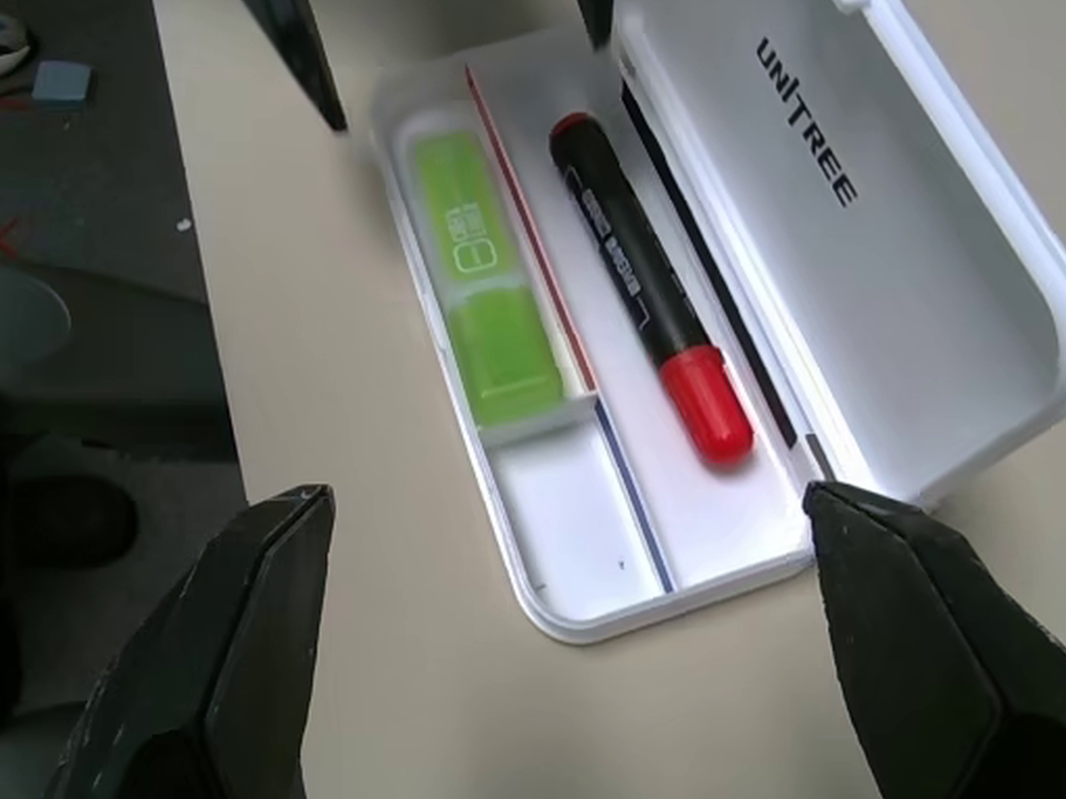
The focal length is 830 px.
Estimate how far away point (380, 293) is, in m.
0.260
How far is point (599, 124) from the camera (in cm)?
26.8
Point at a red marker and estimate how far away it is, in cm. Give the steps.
Location: (693, 374)
Opposite edges: (625, 303), (677, 277)
Apparent size = sqrt((677 - 625)**2 + (303 - 277)**2) = 58 px
Physical size ~ 1.7 cm
Distance from the camera = focal length * physical size / apparent size = 830 * 1.7 / 58 = 24.3 cm
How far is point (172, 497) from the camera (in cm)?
104.0
